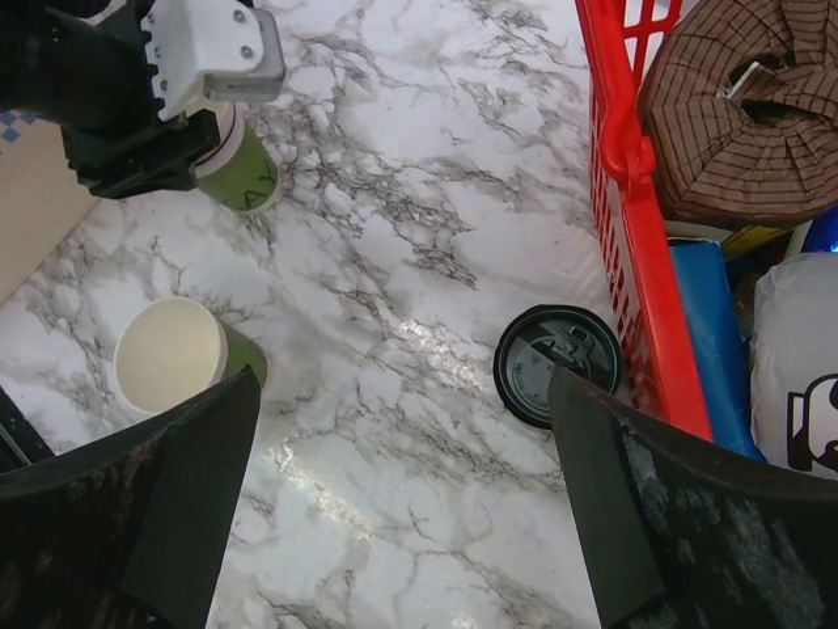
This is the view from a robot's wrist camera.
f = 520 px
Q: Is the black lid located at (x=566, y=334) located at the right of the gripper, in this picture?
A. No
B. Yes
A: B.
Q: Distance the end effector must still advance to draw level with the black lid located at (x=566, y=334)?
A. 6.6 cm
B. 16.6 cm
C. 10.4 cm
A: B.
